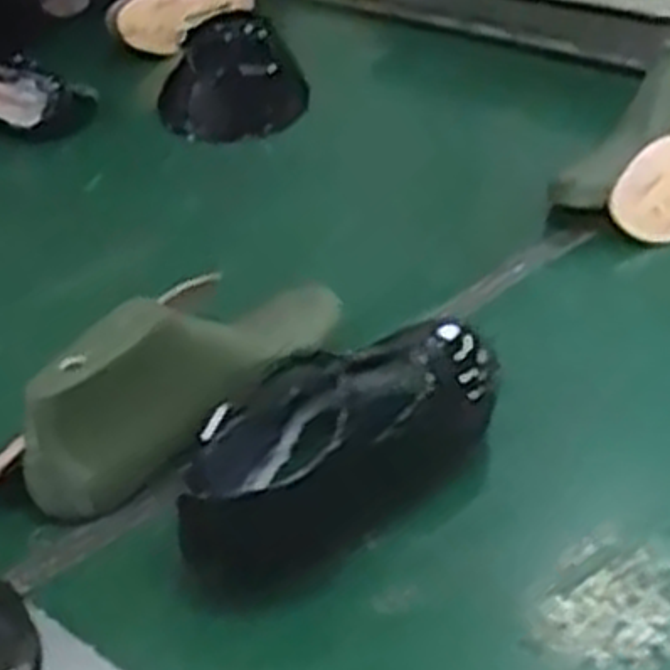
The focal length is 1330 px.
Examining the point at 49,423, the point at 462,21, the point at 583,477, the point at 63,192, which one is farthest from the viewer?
the point at 462,21

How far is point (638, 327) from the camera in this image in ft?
2.81

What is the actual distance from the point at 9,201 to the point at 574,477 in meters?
0.54

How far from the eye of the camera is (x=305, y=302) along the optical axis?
83.9cm

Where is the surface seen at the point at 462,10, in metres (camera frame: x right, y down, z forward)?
(0.128, -0.327, 1.358)

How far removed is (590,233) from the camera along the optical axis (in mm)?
957

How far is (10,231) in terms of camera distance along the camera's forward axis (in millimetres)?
1036

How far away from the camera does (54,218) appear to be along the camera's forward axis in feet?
3.40

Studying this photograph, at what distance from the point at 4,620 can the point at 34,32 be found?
1034 mm

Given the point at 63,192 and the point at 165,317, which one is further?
the point at 63,192

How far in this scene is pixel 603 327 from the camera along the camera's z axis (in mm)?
857

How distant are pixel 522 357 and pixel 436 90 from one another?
0.57m

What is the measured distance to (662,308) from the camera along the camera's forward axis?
0.87 metres

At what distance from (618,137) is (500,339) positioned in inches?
8.72

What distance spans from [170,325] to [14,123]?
53.3cm

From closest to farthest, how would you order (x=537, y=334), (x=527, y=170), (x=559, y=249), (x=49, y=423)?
(x=49, y=423), (x=537, y=334), (x=559, y=249), (x=527, y=170)

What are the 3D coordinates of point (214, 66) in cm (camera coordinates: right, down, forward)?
(-11.0, -24.4, 120.9)

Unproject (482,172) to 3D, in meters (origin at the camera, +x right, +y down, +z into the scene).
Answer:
(0.135, -0.149, 1.236)

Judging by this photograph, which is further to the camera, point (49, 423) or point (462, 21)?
point (462, 21)

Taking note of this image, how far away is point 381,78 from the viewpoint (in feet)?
4.60

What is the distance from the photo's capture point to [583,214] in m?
0.96

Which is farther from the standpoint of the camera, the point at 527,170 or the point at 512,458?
the point at 527,170

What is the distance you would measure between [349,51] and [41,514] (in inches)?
32.55
